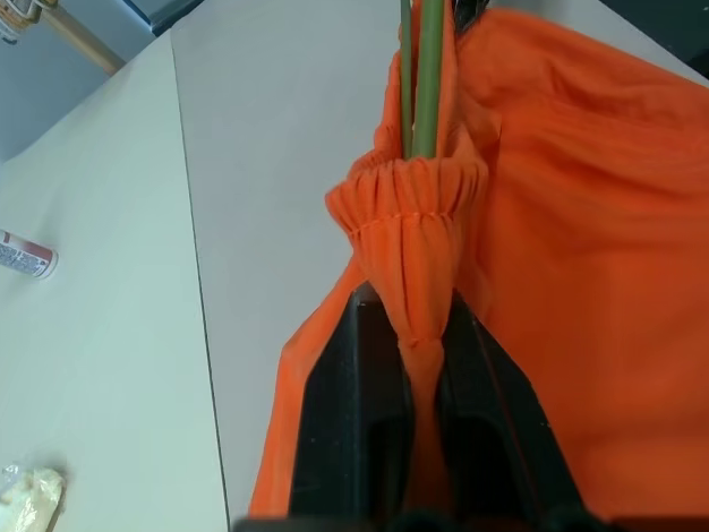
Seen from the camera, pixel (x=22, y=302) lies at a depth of 0.537 meters.
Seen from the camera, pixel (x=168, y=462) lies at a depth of 0.324 meters.
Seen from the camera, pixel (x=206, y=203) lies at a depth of 0.435 meters.
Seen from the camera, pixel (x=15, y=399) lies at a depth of 0.456 meters.
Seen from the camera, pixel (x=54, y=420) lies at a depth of 0.409 meters.
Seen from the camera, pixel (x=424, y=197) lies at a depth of 0.070 meters.
